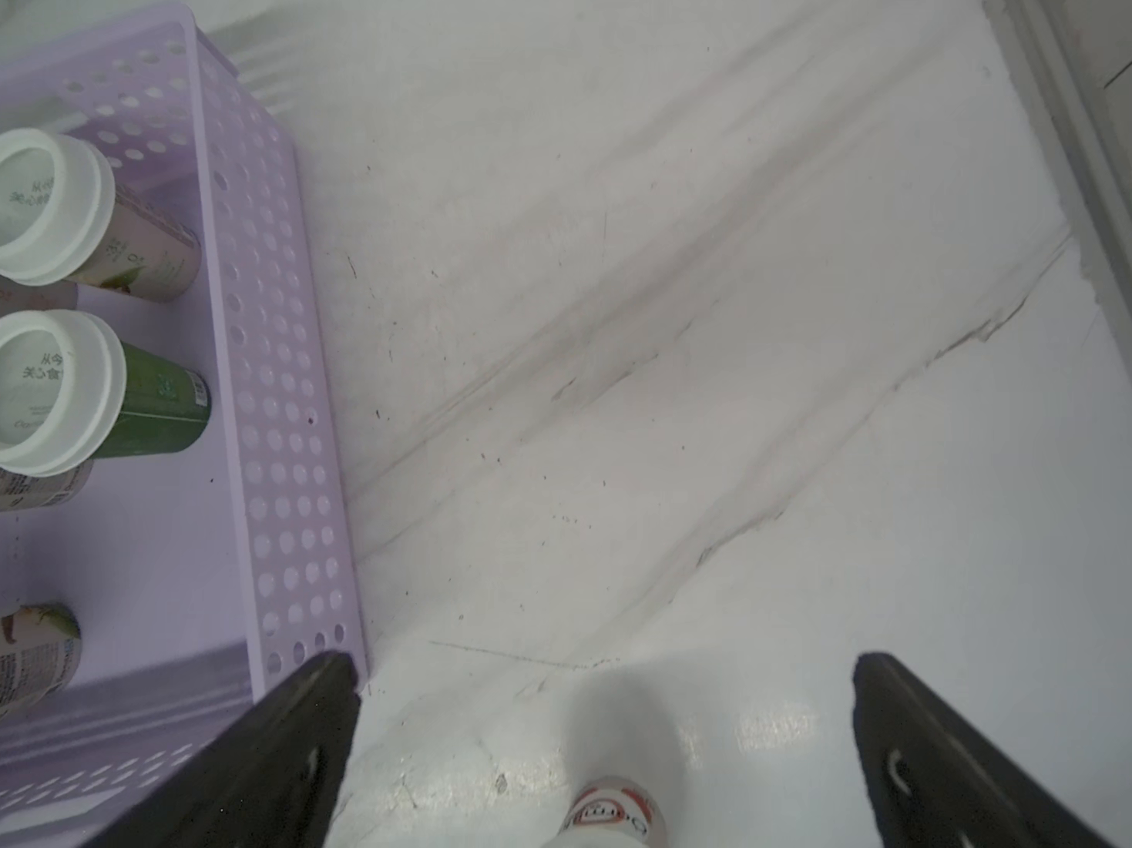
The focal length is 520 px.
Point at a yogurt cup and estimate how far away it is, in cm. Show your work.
Location: (45, 217)
Endpoints: (65, 279), (95, 148)
Apparent span = √((95 - 65)² + (279 - 148)²) = 134 px
Physical span ≈ 6.3 cm
Distance from the camera = focal length × physical span / apparent span = 520 × 6.3 / 134 = 24.4 cm
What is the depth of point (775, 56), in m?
0.296
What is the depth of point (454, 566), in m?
0.271
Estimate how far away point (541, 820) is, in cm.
24.7
